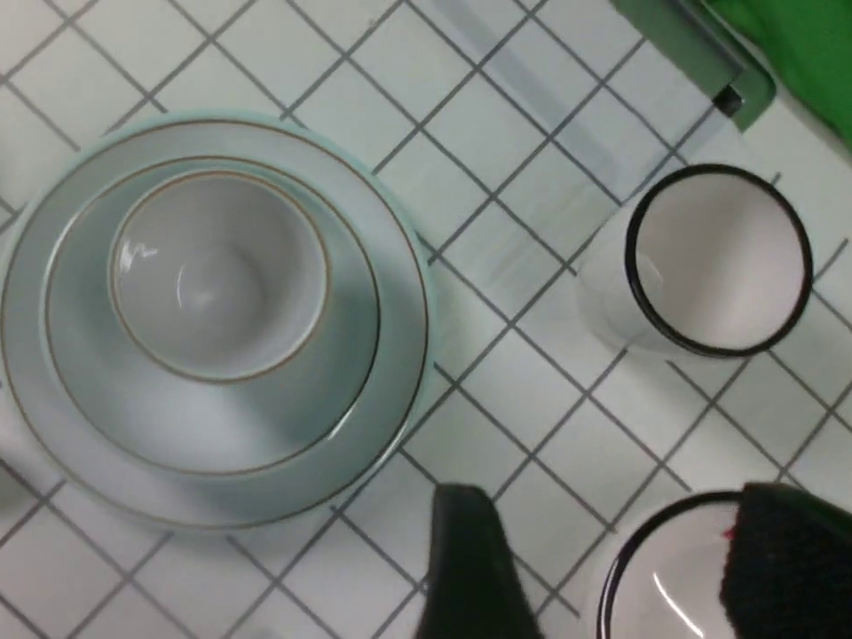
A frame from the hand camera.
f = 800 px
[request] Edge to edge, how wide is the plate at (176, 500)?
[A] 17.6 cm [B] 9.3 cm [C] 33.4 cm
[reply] A
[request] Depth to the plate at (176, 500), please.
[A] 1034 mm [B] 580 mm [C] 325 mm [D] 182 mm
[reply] C
